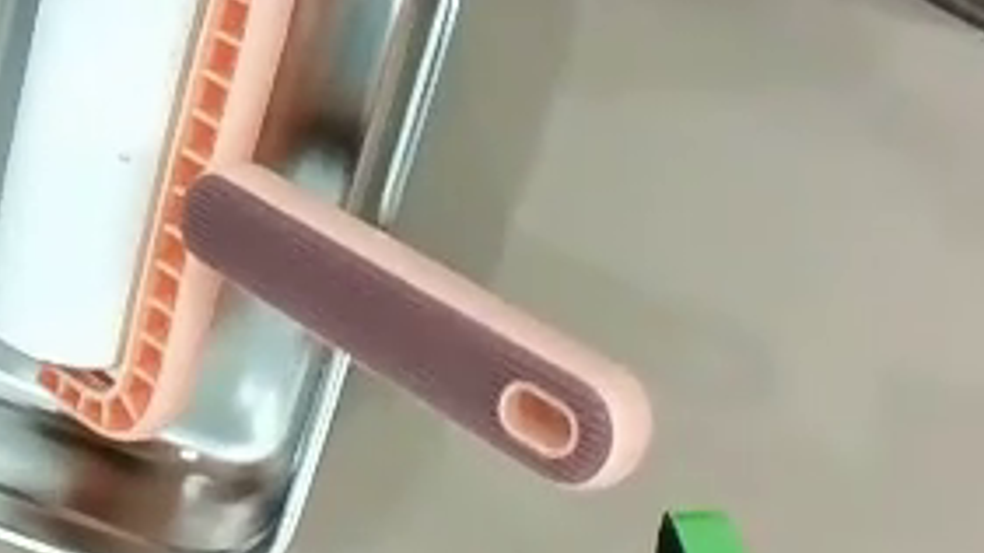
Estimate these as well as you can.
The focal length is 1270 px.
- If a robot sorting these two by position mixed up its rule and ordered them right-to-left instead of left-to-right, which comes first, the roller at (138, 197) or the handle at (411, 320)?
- the handle
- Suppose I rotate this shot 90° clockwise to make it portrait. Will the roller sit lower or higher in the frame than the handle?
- higher
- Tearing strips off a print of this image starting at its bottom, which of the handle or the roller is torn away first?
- the handle
